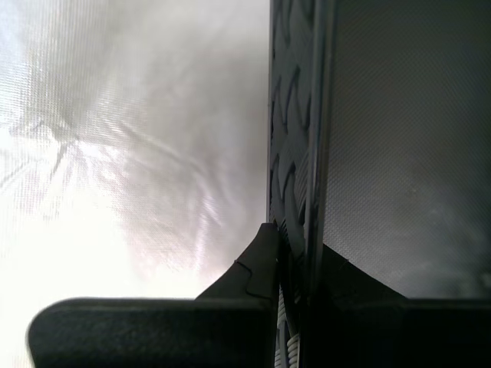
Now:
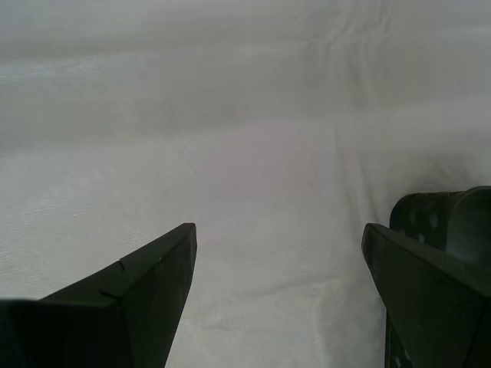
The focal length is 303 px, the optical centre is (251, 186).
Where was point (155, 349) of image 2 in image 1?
on the gripper
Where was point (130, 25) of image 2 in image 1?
out of view
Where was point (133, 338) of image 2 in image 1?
on the gripper
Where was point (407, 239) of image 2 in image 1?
on the gripper
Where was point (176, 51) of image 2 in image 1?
out of view
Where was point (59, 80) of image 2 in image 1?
out of view
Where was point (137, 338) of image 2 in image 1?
on the gripper
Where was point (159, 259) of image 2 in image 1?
on the gripper
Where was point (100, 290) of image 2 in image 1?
on the gripper
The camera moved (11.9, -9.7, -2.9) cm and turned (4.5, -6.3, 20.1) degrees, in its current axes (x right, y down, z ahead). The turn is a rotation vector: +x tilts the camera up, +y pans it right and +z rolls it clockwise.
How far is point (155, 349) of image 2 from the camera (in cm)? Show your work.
Same point in image 1: it moves with the camera, so can't triangulate
Estimated depth ≈ 7.2 cm
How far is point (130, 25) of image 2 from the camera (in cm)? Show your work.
Same point in image 1: out of view, so can't triangulate
Estimated depth ≈ 20.3 cm
